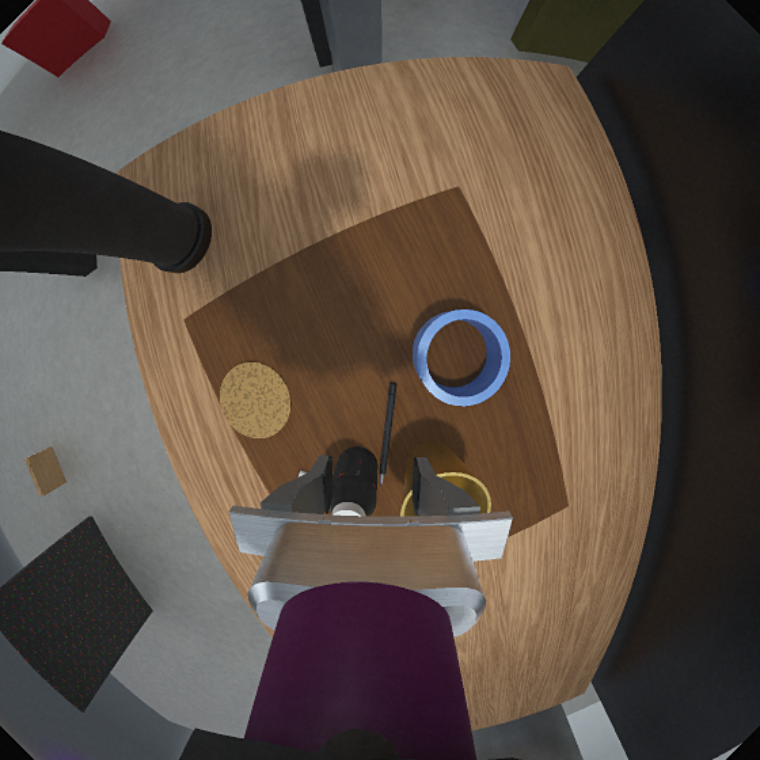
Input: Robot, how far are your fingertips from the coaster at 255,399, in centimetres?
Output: 23.1 centimetres
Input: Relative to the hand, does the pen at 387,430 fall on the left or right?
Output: right
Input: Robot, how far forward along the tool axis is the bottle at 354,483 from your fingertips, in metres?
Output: 0.096 metres
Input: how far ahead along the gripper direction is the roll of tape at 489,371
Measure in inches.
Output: 6.5 inches
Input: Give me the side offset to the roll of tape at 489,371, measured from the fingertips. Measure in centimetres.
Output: right by 12.0 centimetres
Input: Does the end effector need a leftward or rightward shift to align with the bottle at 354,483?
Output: left
